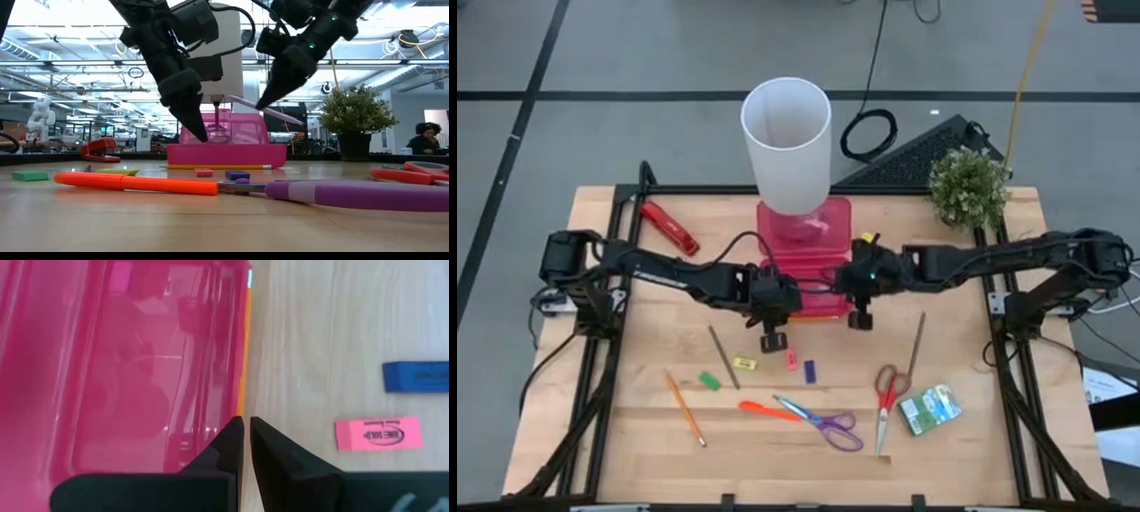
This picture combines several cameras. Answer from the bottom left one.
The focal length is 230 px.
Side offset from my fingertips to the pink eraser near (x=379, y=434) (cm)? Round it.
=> Roughly 9 centimeters to the right.
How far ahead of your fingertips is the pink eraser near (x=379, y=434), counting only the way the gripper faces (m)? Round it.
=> 0.03 meters.
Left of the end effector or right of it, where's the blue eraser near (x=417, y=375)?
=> Going by the photo, right.
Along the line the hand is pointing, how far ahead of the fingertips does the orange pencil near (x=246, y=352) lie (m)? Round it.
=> Something like 0.06 meters.
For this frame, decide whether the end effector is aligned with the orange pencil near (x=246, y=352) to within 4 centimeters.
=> yes
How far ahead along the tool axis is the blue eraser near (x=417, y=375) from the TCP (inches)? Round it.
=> About 2 inches along the axis.
